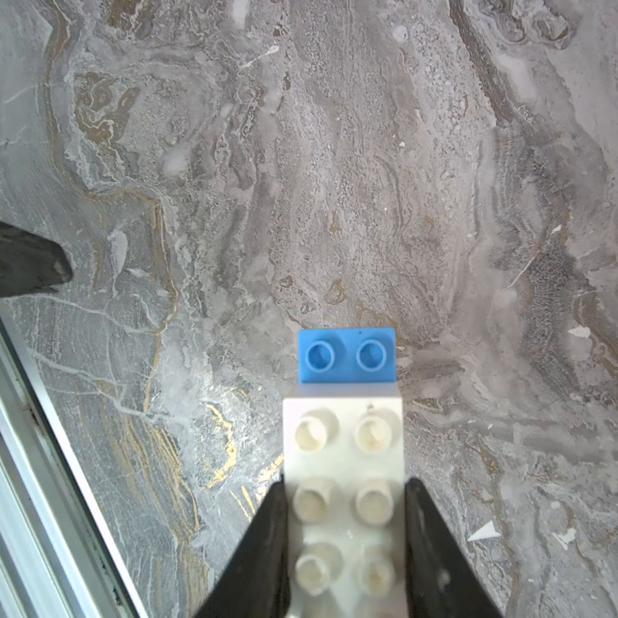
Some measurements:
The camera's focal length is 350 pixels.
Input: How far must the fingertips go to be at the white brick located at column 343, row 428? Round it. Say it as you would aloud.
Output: Two centimetres
